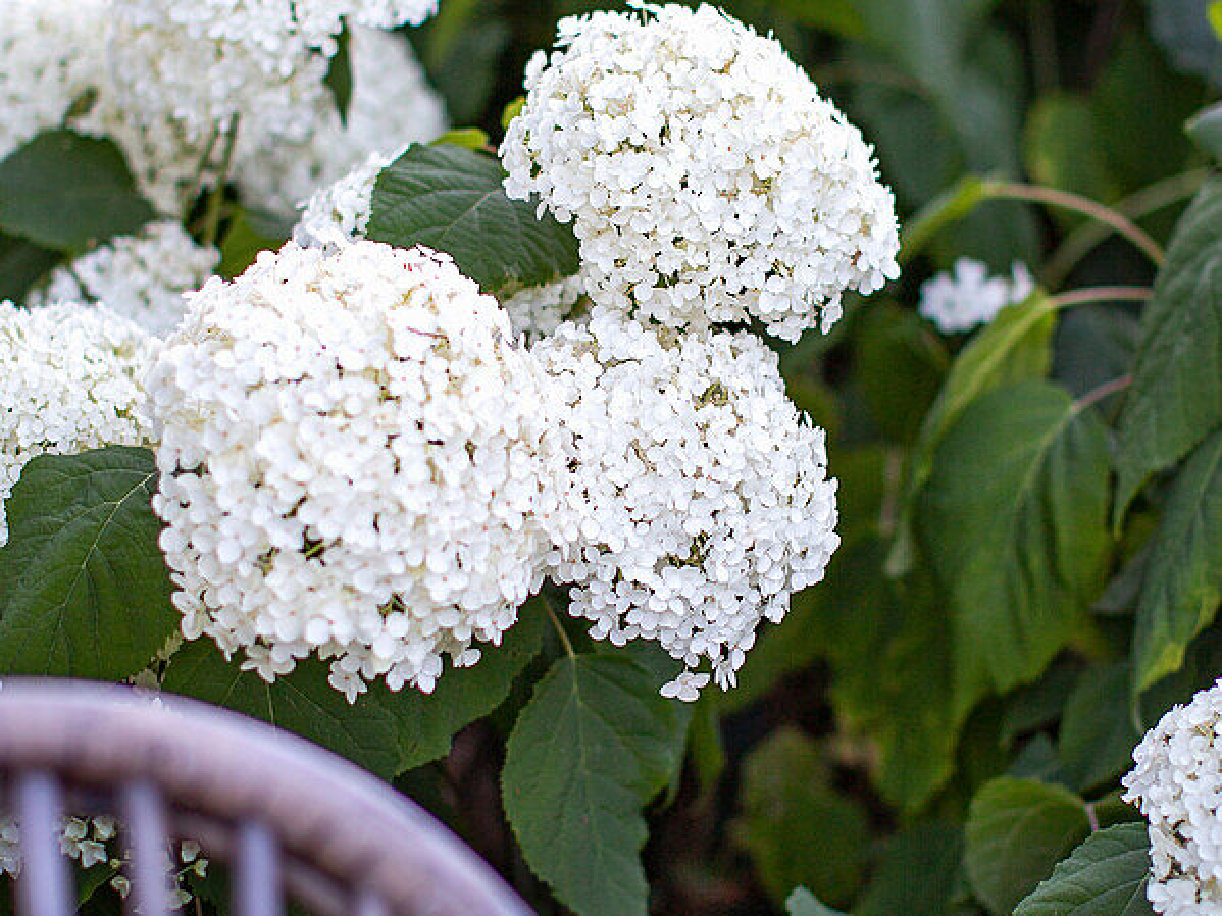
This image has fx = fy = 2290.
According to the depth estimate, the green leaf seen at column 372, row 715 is 953 millimetres from the camera.
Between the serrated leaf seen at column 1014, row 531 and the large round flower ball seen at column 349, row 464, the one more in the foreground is the large round flower ball.
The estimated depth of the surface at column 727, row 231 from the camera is 981 millimetres.
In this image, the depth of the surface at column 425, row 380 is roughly 908 millimetres.
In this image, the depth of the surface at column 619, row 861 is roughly 961 millimetres.
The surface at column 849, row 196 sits 1006 millimetres from the camera.
